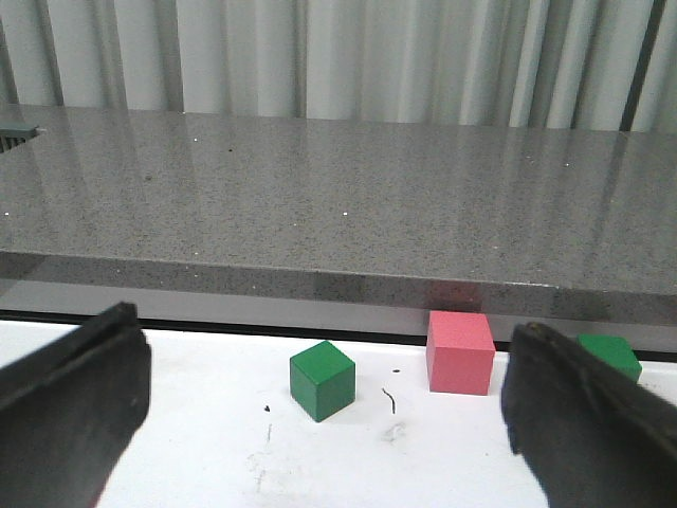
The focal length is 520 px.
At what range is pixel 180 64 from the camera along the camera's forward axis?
1.148m

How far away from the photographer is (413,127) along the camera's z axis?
1096 millimetres

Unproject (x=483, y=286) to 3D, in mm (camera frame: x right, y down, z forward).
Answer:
(157, 61, 565)

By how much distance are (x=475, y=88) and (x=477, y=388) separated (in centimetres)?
73.6

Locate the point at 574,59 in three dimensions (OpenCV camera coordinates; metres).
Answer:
(0.475, -0.344, 1.056)

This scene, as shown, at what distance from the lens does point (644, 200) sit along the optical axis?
76.5 centimetres

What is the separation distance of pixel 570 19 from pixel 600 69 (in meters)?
0.123

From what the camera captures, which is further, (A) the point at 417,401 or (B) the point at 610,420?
(A) the point at 417,401

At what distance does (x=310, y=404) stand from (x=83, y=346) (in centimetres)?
45.4

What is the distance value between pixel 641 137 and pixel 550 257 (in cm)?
61.9

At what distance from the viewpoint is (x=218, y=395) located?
1.766 ft

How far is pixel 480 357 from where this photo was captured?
519 mm

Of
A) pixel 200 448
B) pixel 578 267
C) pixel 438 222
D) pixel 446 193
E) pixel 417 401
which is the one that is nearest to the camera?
pixel 200 448

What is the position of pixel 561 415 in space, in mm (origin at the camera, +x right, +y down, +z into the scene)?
(36, 30, 84)

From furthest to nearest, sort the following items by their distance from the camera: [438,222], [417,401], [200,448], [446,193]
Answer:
[446,193]
[438,222]
[417,401]
[200,448]

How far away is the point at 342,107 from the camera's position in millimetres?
1142

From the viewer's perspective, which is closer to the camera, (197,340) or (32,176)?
(197,340)

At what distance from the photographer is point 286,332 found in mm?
630

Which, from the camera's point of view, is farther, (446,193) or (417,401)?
(446,193)

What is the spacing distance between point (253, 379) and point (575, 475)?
0.509 meters

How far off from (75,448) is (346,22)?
1.082 metres

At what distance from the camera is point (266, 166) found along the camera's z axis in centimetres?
87.1

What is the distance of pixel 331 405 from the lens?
0.510 meters
